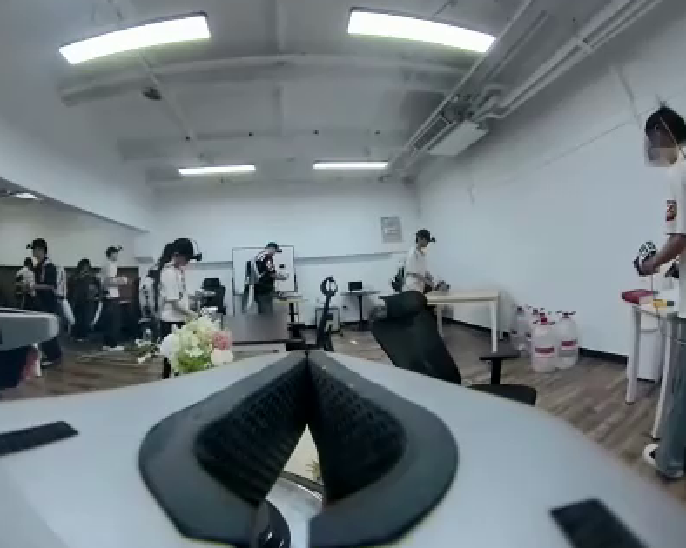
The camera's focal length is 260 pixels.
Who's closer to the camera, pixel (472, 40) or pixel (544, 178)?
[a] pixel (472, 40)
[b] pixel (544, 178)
[a]
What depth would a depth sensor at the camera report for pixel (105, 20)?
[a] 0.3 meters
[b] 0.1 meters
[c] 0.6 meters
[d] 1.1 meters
[d]
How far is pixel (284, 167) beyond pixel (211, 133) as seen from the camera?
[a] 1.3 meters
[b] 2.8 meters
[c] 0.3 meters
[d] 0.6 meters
[a]
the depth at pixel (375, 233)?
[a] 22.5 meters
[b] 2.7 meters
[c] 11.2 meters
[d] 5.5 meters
[d]
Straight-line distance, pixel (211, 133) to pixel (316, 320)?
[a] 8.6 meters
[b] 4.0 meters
[b]
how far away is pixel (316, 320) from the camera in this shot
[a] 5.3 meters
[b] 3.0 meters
[a]
